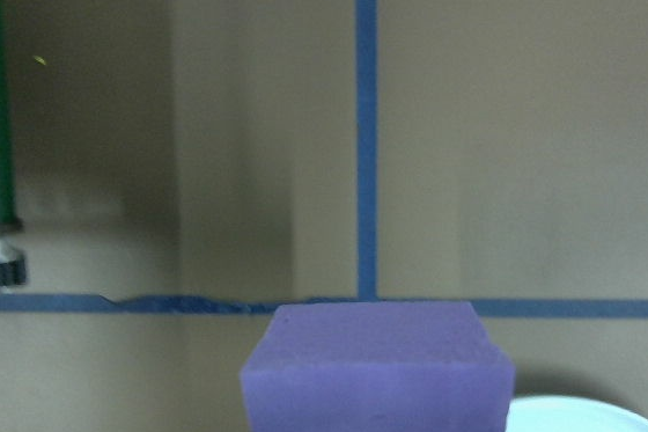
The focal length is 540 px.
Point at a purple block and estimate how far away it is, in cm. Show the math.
Position in the image: (378, 402)
Opposite edges: (248, 410), (507, 410)
Apparent span = 507 - 248 = 259 px
Actual span ~ 5.8 cm
Depth = focal length * actual span / apparent span = 540 * 5.8 / 259 = 12.1 cm
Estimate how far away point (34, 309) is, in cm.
27.9
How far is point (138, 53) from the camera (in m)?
0.257
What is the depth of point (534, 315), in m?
0.271
